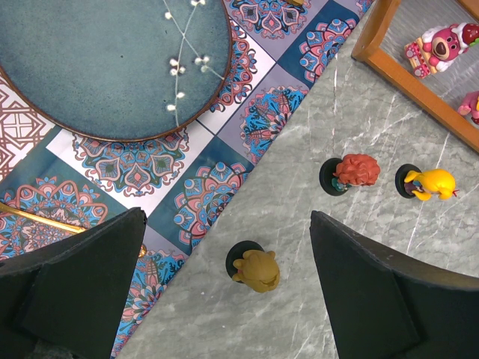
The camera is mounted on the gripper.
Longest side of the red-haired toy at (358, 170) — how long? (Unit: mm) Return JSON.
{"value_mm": 68}
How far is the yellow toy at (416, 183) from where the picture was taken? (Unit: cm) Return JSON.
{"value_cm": 36.5}
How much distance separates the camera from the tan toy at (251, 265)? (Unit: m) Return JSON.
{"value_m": 0.279}
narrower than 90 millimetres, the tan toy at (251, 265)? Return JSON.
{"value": true}
